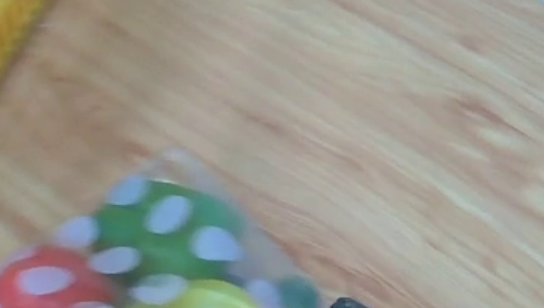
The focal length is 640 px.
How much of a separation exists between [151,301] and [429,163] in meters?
0.270

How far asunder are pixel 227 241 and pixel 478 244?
0.211m

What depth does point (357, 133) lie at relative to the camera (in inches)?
19.59

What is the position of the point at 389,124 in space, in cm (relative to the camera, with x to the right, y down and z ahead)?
(8.5, -2.0, 50.7)

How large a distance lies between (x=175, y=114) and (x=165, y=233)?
15.8 centimetres

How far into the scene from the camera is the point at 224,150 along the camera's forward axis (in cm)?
46.9

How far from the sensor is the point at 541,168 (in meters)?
0.509

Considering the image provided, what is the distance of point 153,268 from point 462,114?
0.990ft

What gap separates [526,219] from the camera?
48.2cm

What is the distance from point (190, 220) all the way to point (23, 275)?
93 mm

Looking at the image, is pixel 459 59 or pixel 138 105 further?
pixel 459 59

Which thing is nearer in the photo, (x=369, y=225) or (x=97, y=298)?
(x=97, y=298)

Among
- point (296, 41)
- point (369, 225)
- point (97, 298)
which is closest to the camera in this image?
point (97, 298)

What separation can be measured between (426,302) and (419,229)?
0.053m

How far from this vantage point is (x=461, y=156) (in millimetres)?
502

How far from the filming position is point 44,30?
50.0cm

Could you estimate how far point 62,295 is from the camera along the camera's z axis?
0.290 m

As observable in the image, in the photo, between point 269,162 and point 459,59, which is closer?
point 269,162

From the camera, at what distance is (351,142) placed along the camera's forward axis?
1.614 feet

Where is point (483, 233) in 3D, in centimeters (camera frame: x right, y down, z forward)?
(14.4, 5.7, 46.8)

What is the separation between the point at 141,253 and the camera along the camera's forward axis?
331 millimetres

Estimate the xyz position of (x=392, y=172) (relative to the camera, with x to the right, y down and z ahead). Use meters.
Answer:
(0.084, 0.015, 0.483)

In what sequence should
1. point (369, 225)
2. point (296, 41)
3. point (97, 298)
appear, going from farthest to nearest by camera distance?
point (296, 41)
point (369, 225)
point (97, 298)
